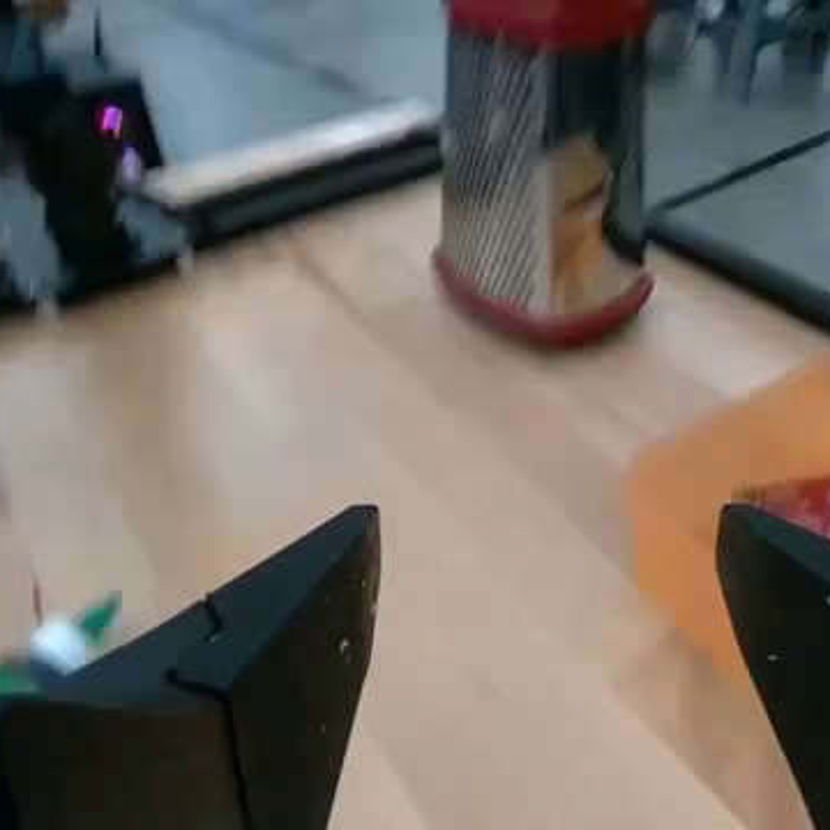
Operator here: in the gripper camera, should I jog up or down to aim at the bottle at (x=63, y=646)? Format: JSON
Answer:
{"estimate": "down"}
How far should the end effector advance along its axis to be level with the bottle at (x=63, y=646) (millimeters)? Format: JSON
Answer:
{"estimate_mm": 169}
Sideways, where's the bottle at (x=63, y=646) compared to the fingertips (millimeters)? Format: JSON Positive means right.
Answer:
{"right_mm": -194}
